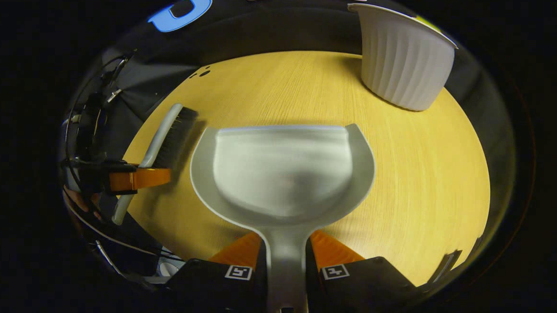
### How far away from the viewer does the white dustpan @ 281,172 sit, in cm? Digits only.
16.8

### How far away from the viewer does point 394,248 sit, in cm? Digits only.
10.3

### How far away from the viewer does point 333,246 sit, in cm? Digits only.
9.1

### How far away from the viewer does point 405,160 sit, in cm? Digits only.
15.2

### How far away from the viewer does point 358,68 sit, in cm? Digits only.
26.7

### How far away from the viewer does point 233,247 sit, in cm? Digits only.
9.4

